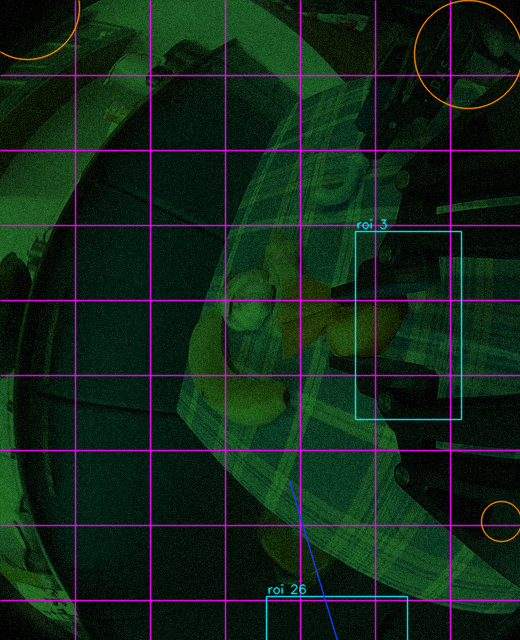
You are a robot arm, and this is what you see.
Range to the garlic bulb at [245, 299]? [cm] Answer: 20.3 cm
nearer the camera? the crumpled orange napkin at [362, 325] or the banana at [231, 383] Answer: the crumpled orange napkin
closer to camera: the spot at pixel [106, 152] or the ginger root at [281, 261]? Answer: the ginger root at [281, 261]
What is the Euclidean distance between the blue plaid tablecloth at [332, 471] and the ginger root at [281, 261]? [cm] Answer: 16.3 cm
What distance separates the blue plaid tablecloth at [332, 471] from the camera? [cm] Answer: 14.2 cm
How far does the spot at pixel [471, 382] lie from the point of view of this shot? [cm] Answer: 9.9 cm
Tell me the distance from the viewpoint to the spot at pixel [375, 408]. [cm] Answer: 13.6 cm
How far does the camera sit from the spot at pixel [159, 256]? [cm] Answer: 41.3 cm
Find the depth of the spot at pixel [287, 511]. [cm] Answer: 15.3 cm
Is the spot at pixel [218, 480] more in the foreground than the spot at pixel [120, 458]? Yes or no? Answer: no
